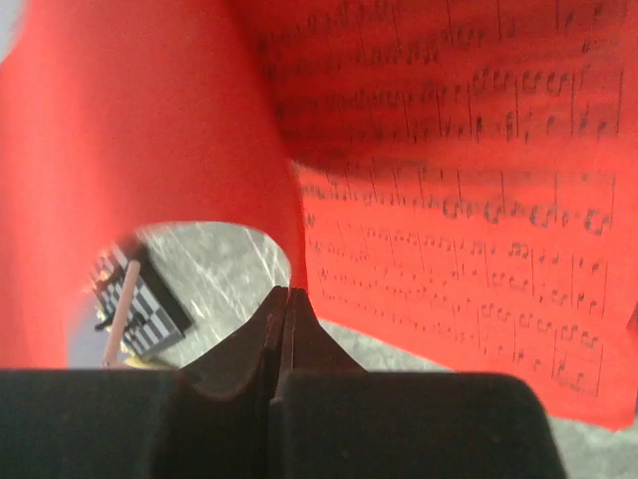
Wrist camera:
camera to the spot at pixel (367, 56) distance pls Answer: 203 mm
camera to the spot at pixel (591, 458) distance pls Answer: 232 mm
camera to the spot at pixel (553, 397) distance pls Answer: 228 mm
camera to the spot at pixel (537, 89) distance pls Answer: 163 mm
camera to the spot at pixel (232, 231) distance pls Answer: 372 mm
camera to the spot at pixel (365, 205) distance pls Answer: 251 mm
